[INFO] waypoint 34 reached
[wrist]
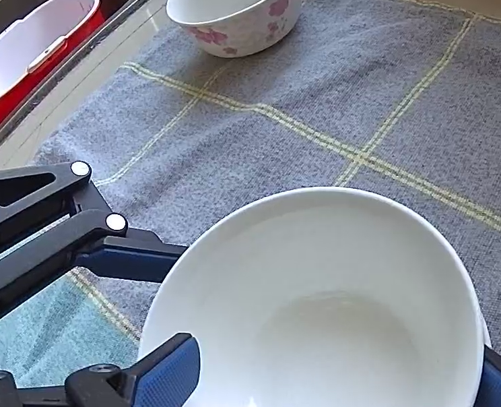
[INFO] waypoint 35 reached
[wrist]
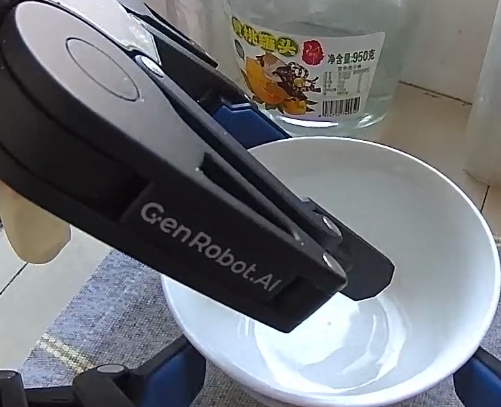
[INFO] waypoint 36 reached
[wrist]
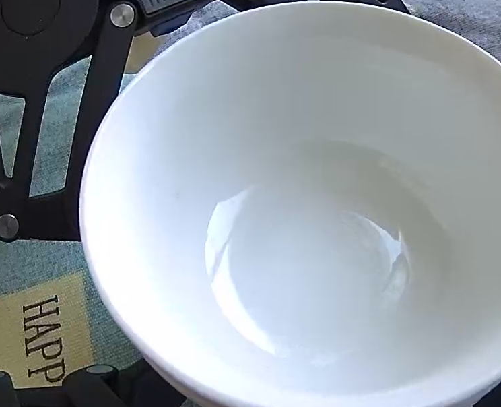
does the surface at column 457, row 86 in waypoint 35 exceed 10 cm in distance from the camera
Yes.
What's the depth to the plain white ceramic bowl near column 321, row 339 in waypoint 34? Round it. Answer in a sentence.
The image puts the plain white ceramic bowl near column 321, row 339 in waypoint 34 at a depth of 16 cm.
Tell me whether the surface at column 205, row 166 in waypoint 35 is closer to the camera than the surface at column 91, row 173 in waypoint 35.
No.
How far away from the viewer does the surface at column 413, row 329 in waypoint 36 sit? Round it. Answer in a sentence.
The range from the camera to the surface at column 413, row 329 in waypoint 36 is 11 cm.
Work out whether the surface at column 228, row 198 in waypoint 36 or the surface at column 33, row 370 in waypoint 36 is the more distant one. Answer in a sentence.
Given the surface at column 228, row 198 in waypoint 36 and the surface at column 33, row 370 in waypoint 36, the farther one from the lens is the surface at column 33, row 370 in waypoint 36.
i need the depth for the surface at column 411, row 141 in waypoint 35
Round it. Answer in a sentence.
In camera coordinates, the surface at column 411, row 141 in waypoint 35 has a depth of 30 cm.
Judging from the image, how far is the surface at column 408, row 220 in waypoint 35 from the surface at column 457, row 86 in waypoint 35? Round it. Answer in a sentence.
Going straight from the surface at column 408, row 220 in waypoint 35 to the surface at column 457, row 86 in waypoint 35 covers 20 cm.
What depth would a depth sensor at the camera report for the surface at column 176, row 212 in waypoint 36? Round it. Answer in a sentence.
From the lens, the surface at column 176, row 212 in waypoint 36 is about 12 cm away.
